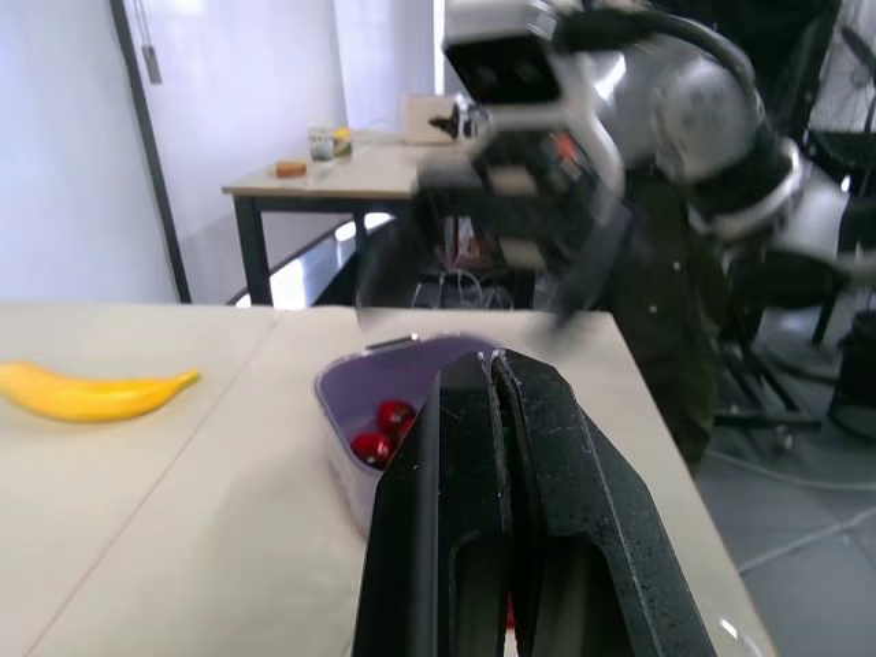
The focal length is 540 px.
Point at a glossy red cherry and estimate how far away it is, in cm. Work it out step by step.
Location: (393, 411)
Opposite edges: (378, 427), (406, 402)
Size in pixels = √((406 - 378)² + (427 - 402)²) = 38 px
True size ≈ 2.8 cm
Distance from the camera = focal length × true size / size in pixels = 540 × 2.8 / 38 = 39.8 cm
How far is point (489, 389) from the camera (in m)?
0.077
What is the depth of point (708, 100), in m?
0.273
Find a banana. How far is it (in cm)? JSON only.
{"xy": [52, 396], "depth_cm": 45.8}
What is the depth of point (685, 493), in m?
0.383
